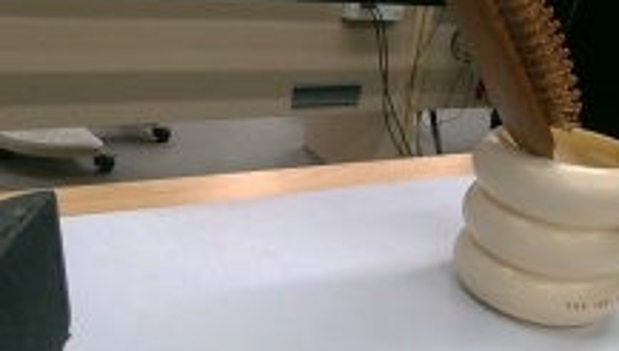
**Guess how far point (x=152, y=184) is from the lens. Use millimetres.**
535 mm

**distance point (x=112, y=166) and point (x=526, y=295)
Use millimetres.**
1818 mm

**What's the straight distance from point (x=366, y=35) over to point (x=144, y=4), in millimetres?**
602 mm

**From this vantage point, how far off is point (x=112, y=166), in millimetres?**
2004 mm

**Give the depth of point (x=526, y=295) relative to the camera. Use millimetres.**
359 mm

